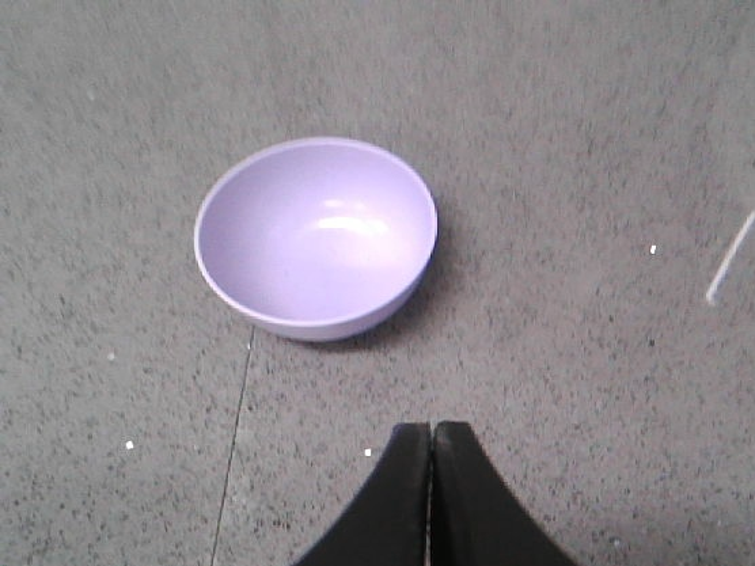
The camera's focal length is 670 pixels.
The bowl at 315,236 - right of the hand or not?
No.
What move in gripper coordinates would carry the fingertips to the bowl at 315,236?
70 millimeters left, 42 millimeters down, 310 millimeters forward.
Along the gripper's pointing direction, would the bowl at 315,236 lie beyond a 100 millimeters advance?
Yes.
